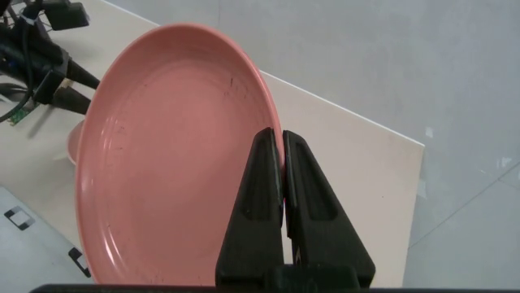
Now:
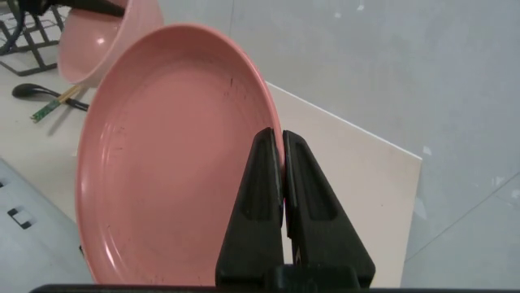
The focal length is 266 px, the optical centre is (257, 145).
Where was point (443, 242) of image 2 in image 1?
[446, 228]
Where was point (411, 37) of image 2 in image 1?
[411, 16]
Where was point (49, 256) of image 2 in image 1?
[50, 256]
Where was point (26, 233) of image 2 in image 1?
[25, 234]
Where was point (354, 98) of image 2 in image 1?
[352, 83]
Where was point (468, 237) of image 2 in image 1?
[472, 222]
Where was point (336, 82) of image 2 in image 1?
[332, 68]
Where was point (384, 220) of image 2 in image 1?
[386, 212]
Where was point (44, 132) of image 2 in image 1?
[23, 134]
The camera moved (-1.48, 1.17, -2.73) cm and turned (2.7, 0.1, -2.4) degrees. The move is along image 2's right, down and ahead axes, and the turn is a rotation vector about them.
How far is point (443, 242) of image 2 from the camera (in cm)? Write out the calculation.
Match in image 1: (446, 228)
Lens distortion: small
With the camera's turn undone = (446, 228) rotated by (-2.7, -0.1, 2.4) degrees = (445, 250)
Parallax in y = 250 − 242 = 8 px, too small to triangulate
Estimated depth ≈ 76.2 cm
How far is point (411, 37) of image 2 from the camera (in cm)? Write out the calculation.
Match in image 1: (411, 16)
Lens distortion: small
With the camera's turn undone = (411, 16) rotated by (-2.7, -0.1, 2.4) degrees = (412, 38)
Parallax in x = 412 − 411 = 1 px, too small to triangulate
Estimated depth ≈ 55.8 cm
